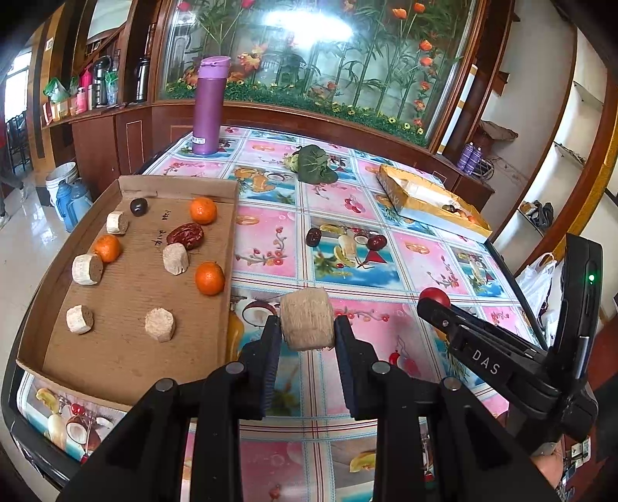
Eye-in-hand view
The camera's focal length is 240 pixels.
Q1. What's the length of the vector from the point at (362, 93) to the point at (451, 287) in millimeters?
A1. 1322 mm

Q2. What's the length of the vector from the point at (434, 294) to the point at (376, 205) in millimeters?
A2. 295 mm

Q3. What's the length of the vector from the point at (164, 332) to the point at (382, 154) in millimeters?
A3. 1479 mm

